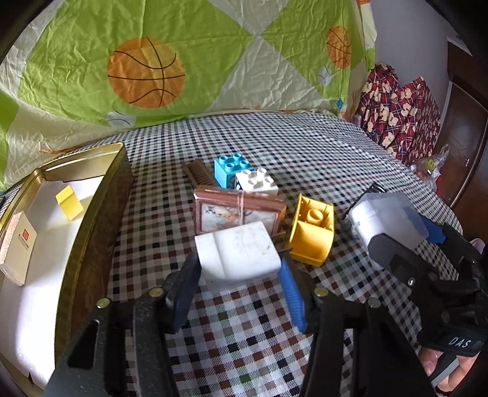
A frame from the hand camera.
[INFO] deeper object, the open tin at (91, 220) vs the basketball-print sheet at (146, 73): basketball-print sheet
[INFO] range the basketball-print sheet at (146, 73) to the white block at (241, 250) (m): 0.36
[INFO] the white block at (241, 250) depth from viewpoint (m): 0.11
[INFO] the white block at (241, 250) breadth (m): 0.05
